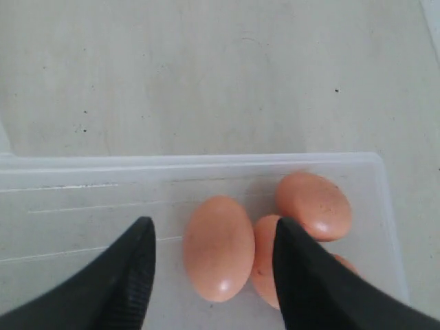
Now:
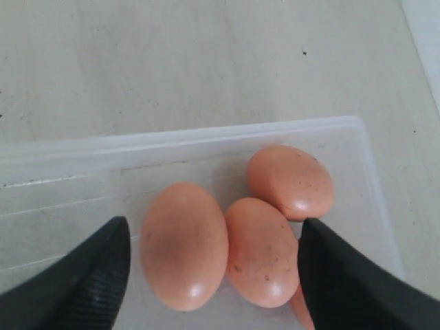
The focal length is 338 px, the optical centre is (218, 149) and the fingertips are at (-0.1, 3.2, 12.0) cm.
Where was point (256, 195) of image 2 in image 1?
[281, 213]
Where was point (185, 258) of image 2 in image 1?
[218, 257]
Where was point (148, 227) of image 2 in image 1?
[191, 230]
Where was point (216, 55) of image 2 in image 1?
[257, 89]
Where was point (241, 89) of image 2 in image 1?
[277, 119]
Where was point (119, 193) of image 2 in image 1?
[169, 200]
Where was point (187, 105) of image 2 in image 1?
[229, 131]
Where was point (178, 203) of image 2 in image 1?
[215, 212]
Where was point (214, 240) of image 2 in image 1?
[243, 246]
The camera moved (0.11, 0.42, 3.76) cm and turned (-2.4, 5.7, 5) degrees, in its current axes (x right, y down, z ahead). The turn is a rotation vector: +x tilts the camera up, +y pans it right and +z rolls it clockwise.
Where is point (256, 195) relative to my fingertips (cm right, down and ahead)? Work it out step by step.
In image 1: (281, 213)
Lens distortion: small
With the camera's turn undone = (281, 213) rotated by (2.4, -5.7, -5) degrees = (251, 194)
Shift in x = 251 - 256 = -5 px, too small to triangulate
Depth ~ 19.2 cm
Right of the camera = (x - centre x) * depth / focal length = (256 - 218) * 19.2 / 338 = 2.2 cm
Down from the camera = (y - centre y) * depth / focal length = (195 - 149) * 19.2 / 338 = 2.6 cm
Offset = (right, down, depth) - fingertips = (2.2, 2.6, 19.2) - (-0.1, 3.2, 12.0) = (2.3, -0.6, 7.2) cm
If I closed now, would that point be between the fingertips? no
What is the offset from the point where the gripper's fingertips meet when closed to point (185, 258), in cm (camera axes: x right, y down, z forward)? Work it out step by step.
In image 1: (218, 257)
Lens distortion: small
With the camera's turn undone = (218, 257) rotated by (2.4, -5.7, -5) degrees = (193, 243)
Shift in y = 243 - 258 = -15 px
Pixels from centre = 243 - 149 = 94 px
Depth = (focal length * move down - pixels from centre * move ahead) / shift = (338 * 0.42 - 94 * 3.76) / (-15) = (141.96 - 353.44) / (-15) = -211.48 / (-15) = 14.1 cm
Right of the camera = (x - centre x) * depth / focal length = (185 - 218) * 14.1 / 338 = -1.4 cm
Down from the camera = (y - centre y) * depth / focal length = (258 - 149) * 14.1 / 338 = 4.5 cm
Offset = (right, down, depth) - fingertips = (-1.4, 4.5, 14.1) - (-0.1, 3.2, 12.0) = (-1.3, 1.3, 2.1) cm
If I closed now, would that point be between the fingertips? no
